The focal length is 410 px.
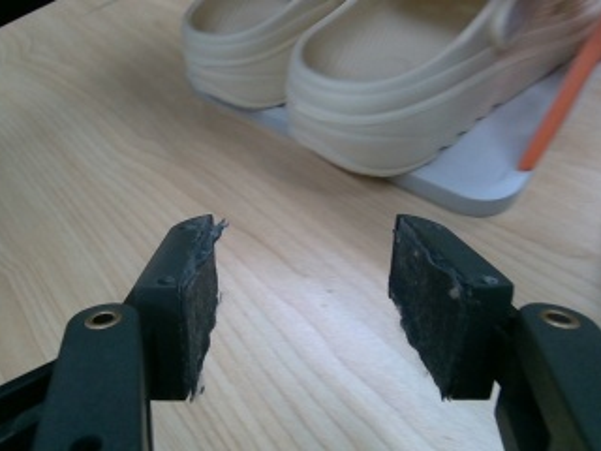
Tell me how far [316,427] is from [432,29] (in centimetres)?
22.2

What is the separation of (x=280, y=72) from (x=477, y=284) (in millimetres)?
201

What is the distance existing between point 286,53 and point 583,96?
17.8cm

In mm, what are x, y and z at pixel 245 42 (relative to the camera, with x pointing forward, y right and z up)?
(225, -31, 102)

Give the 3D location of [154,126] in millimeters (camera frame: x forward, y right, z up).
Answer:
(284, -104, 70)

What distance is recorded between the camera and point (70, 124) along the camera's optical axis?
29.9 centimetres

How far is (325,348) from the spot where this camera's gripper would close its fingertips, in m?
0.080

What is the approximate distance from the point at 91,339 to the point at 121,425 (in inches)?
0.74

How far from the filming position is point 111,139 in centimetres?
28.1

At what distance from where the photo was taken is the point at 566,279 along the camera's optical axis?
0.610ft

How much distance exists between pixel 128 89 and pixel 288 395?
0.883 feet

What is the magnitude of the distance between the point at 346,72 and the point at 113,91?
201 mm

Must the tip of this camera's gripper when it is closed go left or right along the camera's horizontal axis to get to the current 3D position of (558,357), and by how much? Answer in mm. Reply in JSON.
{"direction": "right", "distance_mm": 37}

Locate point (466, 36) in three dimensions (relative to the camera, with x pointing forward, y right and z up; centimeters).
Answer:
(18.8, 7.4, 8.5)

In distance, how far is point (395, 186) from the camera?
22.7cm

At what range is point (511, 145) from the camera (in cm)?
22.1

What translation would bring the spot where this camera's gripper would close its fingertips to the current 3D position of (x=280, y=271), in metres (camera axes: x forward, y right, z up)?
(0.090, -0.011, -0.016)

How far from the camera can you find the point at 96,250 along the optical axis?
0.223 m

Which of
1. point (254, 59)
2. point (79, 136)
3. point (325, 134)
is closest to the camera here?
point (325, 134)

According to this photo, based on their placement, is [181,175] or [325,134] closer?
[325,134]

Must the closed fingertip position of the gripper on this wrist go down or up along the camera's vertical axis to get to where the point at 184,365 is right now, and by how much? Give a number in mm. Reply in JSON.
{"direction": "down", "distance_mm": 19}

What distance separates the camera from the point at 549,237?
0.199 meters

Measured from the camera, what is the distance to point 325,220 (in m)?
0.218

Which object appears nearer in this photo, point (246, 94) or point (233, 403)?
point (233, 403)

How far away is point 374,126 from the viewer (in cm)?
18.8

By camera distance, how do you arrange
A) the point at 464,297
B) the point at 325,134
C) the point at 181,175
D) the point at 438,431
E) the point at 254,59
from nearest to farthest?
1. the point at 464,297
2. the point at 438,431
3. the point at 325,134
4. the point at 254,59
5. the point at 181,175

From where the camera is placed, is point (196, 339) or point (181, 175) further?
point (181, 175)
